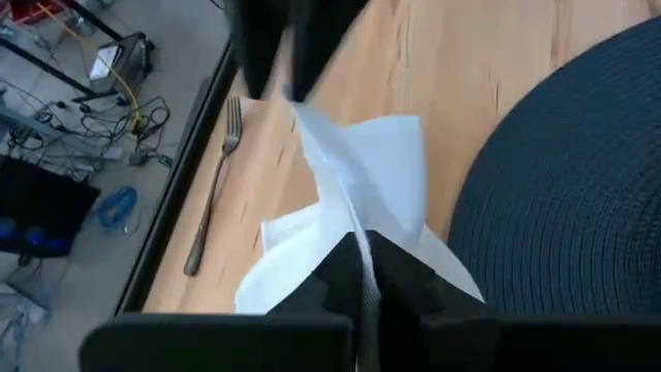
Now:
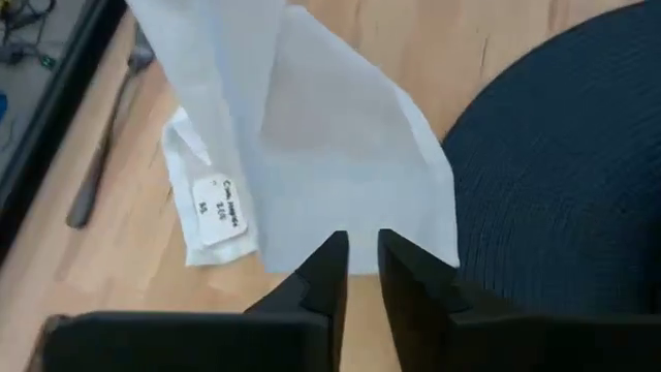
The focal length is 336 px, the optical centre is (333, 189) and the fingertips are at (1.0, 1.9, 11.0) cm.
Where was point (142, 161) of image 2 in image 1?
[234, 220]
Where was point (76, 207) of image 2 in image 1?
[189, 261]
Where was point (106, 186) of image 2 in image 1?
[210, 243]
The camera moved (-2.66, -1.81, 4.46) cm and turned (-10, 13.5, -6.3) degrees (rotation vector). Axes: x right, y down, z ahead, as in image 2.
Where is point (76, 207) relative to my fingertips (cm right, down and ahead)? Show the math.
Match in image 1: (189, 261)
Lens distortion: small
Corrected for the turn = (189, 261) rotated by (10, -13.5, 6.3) degrees = (82, 184)
Shift in y = 184 - 207 = -23 px
Pixels from centre = 184 - 189 = -5 px
Depth = (focal length × move down - pixels from centre × move ahead) / shift = (336 × (-1.81) - (-5) × 4.46) / (-23) = (-608.16 - (-22.3)) / (-23) = -585.86 / (-23) = 25.5 cm
Right of the camera ≈ -19.7 cm
Down from the camera ≈ 1.4 cm
Offset = (right, down, depth) - fingertips = (-19.7, 1.4, 25.5) - (1.0, 1.9, 11.0) = (-20.7, -0.5, 14.5) cm
Between the fingers? no
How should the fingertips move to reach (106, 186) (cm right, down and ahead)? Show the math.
Match in image 1: (210, 243)
Lens distortion: small
Corrected for the turn = (210, 243) rotated by (10, -13.5, 6.3) degrees = (109, 167)
Shift in y = 167 - 186 = -19 px
Pixels from centre = 167 - 189 = -22 px
Depth = (focal length × move down - pixels from centre × move ahead) / shift = (336 × (-1.81) - (-22) × 4.46) / (-19) = (-608.16 - (-98.12)) / (-19) = -510.04 / (-19) = 26.8 cm
Right of the camera ≈ -18.3 cm
Down from the camera ≈ -0.2 cm
Offset = (right, down, depth) - fingertips = (-18.3, -0.2, 26.8) - (1.0, 1.9, 11.0) = (-19.3, -2.1, 15.8) cm
Between the fingers? no
